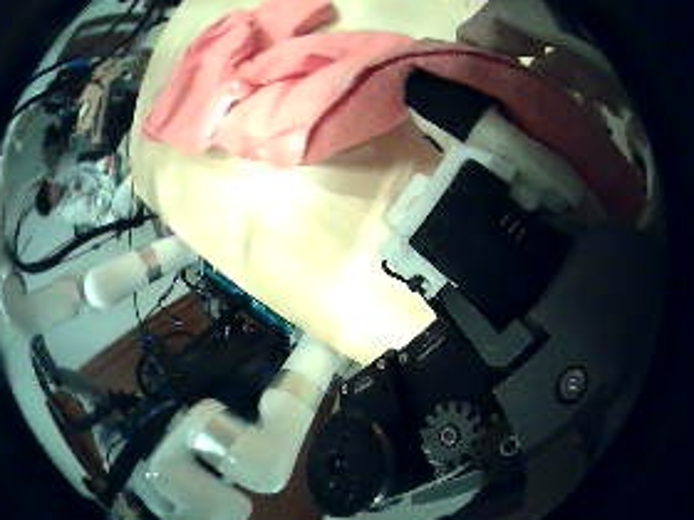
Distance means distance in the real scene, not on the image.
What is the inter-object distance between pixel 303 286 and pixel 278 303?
78mm

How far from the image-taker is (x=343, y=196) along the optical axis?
0.233m

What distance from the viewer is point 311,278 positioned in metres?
0.297

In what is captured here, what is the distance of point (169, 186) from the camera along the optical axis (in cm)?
31.0

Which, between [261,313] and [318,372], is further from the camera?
[261,313]

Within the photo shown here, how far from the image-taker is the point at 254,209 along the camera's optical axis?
0.898 ft

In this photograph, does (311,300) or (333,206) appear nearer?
(333,206)

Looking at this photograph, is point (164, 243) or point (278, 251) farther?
point (164, 243)

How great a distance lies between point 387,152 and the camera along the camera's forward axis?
0.648 feet

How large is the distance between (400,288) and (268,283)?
230 mm

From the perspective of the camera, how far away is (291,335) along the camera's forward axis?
0.432 metres

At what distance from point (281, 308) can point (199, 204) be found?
276 mm

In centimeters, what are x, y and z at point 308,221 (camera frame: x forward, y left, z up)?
(25.8, 5.4, 5.5)

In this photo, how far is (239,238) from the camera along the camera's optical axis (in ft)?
1.007

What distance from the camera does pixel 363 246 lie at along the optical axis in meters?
0.253

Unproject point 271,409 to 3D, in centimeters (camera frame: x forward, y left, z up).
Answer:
(22.2, 10.7, -23.0)

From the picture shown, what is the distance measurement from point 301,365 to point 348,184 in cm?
31.0

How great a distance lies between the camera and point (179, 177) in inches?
11.42

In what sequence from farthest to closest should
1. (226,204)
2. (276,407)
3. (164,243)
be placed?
(164,243), (226,204), (276,407)

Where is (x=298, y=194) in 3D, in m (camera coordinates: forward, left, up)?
(0.246, 0.066, 0.092)

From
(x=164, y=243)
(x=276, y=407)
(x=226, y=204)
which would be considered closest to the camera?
(x=276, y=407)

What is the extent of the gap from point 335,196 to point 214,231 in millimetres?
269

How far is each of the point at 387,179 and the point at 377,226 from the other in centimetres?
6.0
